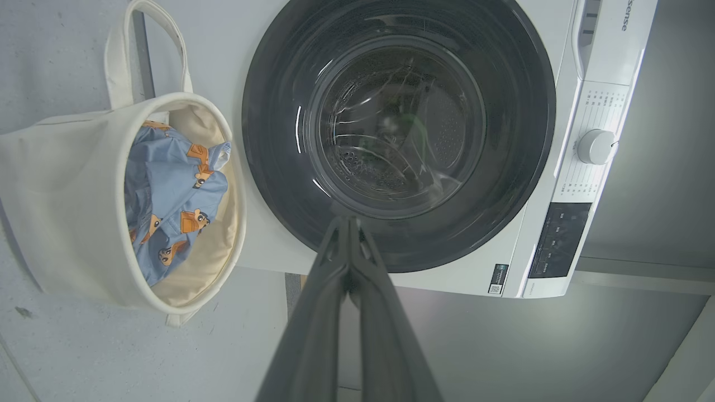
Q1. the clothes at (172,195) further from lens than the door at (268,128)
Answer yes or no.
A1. No.

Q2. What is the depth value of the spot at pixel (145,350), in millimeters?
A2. 577mm.

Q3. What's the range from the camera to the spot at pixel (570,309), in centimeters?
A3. 112.7cm.

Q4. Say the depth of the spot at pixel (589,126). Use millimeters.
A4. 441mm.

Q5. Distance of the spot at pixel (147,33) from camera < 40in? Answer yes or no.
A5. Yes.

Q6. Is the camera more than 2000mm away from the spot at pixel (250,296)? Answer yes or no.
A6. No.

